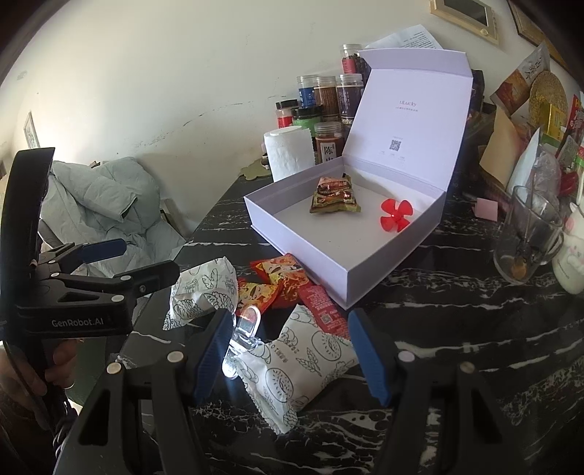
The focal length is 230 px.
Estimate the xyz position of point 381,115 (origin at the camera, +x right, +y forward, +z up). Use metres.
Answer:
(0.171, 0.334, 0.256)

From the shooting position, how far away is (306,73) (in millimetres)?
459

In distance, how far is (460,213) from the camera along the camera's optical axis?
1.015 ft

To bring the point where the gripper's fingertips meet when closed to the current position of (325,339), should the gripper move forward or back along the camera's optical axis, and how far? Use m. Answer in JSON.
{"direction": "forward", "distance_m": 0.038}

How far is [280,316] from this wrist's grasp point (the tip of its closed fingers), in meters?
0.12

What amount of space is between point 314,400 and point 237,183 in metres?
0.51

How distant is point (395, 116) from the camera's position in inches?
12.35

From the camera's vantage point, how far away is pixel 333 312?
218 mm

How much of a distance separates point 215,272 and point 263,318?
0.245 ft

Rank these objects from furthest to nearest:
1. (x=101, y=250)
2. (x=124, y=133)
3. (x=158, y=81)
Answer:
(x=124, y=133) → (x=158, y=81) → (x=101, y=250)

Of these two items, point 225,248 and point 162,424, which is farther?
point 225,248

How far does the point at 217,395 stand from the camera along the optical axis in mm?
179

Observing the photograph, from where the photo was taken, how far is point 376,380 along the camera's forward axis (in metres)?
0.07

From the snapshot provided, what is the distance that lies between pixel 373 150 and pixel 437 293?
0.893 ft

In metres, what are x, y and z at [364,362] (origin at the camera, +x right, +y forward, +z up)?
(0.033, 0.087, -0.048)

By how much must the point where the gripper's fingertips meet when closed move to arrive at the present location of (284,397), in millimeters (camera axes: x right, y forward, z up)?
(-5, 6, -65)

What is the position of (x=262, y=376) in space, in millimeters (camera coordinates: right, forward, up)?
(-20, 150, -92)

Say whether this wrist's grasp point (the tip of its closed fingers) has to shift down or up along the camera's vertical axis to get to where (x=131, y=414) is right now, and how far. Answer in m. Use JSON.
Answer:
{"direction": "down", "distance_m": 0.017}

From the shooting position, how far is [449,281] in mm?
223

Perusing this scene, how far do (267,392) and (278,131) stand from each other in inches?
16.03

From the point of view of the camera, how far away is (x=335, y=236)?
31.7cm

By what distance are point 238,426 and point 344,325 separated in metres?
0.14

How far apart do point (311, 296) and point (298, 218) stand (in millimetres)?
169

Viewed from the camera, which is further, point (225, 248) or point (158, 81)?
point (158, 81)

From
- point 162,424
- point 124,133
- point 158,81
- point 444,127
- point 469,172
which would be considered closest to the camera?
point 162,424

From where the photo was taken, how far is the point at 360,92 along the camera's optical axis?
1.201 feet

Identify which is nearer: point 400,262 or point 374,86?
point 400,262
